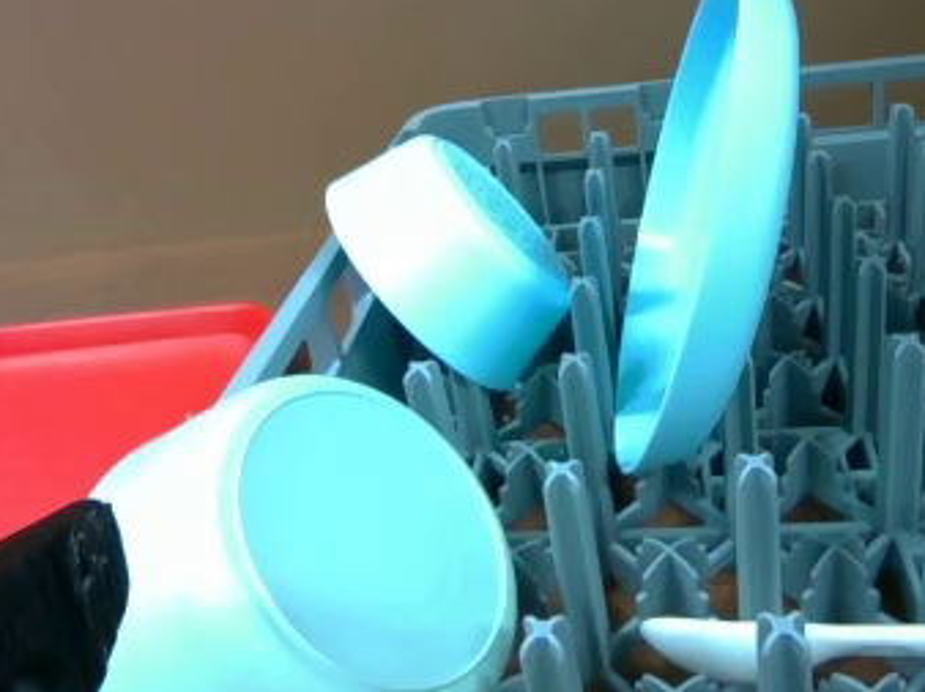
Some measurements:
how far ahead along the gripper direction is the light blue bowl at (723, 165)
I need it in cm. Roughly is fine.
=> ~15 centimeters.
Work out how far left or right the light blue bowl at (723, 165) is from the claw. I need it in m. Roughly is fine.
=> Right by 0.05 meters.
